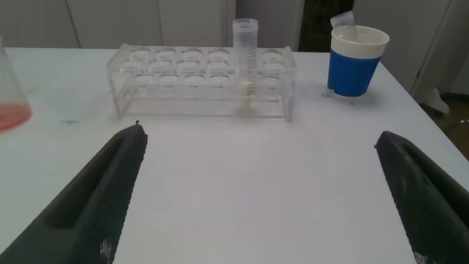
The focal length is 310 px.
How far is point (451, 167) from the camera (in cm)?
34.5
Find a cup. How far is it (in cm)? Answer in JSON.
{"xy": [357, 46], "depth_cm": 40.0}
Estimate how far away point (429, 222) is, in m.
0.088
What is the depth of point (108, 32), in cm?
135.5
